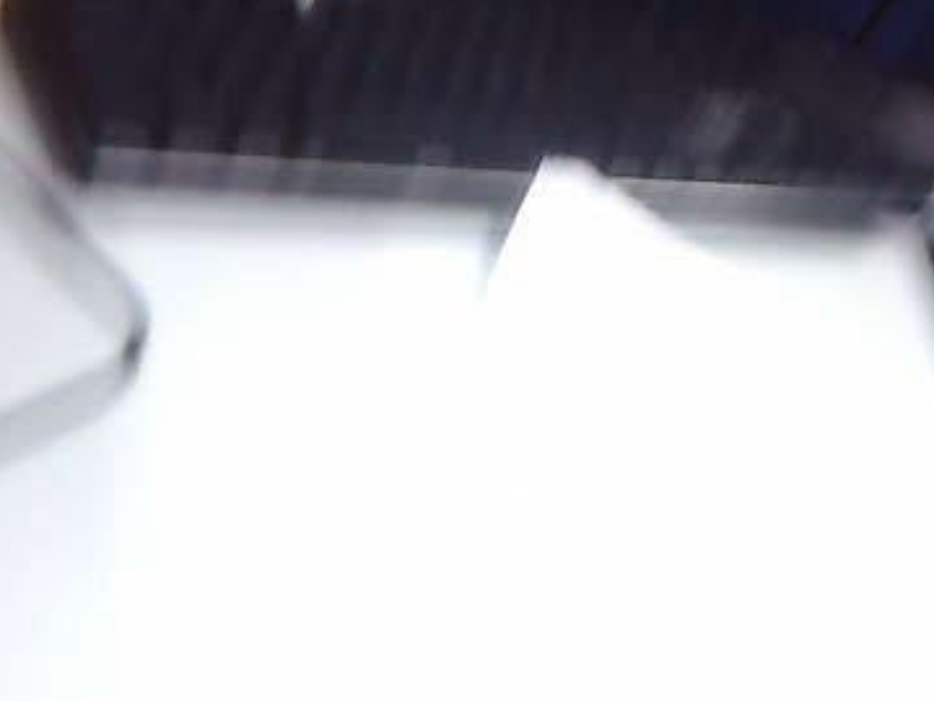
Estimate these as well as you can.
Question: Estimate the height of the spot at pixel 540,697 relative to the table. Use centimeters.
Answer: 0.0

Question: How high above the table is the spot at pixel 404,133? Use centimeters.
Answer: 3.0

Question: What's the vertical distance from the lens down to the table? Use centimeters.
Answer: 24.4

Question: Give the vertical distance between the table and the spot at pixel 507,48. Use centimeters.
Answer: 4.1

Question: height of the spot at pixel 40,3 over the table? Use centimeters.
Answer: 2.7

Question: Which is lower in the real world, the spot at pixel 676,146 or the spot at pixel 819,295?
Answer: spot at pixel 819,295

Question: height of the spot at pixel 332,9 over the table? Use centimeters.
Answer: 3.9

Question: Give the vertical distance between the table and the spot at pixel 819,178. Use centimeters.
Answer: 3.3

